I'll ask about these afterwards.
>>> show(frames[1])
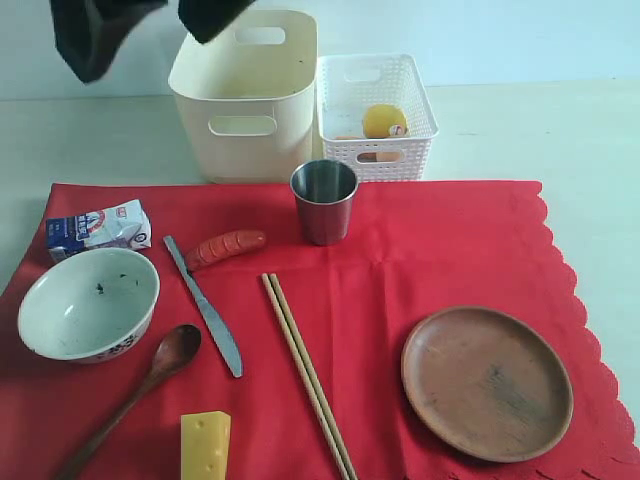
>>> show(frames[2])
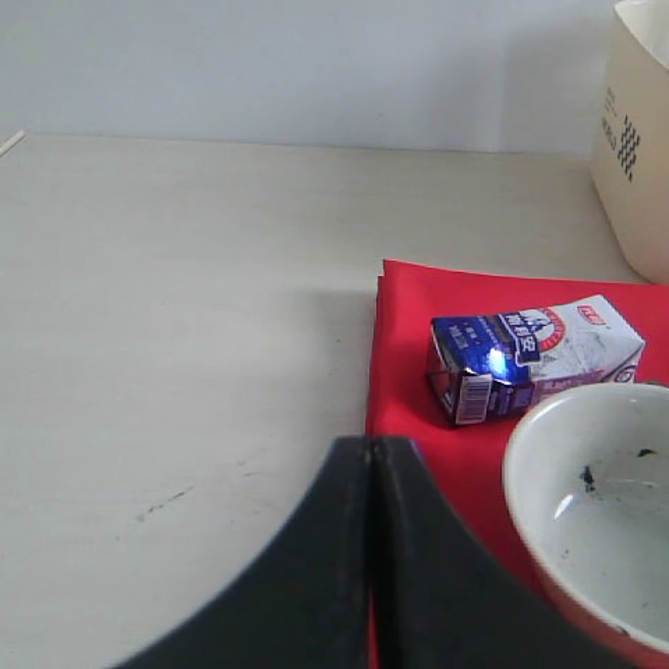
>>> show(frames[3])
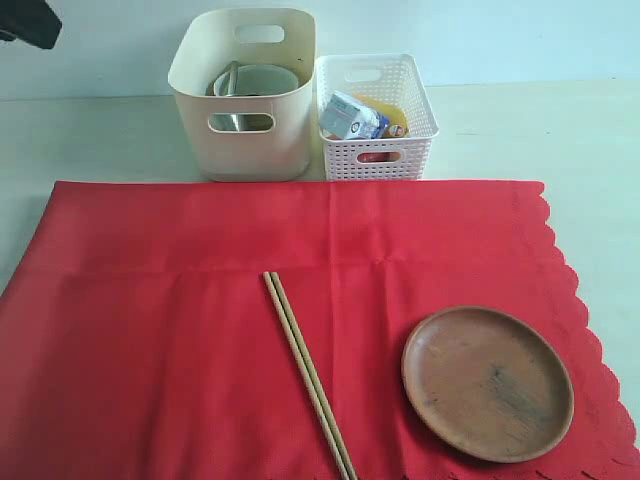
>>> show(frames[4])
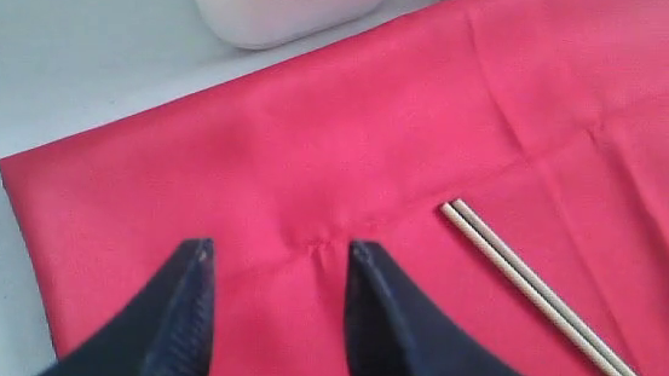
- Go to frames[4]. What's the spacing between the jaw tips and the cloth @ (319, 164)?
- 311 millimetres in a straight line.
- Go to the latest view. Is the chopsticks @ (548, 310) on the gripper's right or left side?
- Right, that's it.
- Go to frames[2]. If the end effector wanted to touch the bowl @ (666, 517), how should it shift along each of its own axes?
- Shift 131 millimetres to the right, 126 millimetres down and 155 millimetres forward.
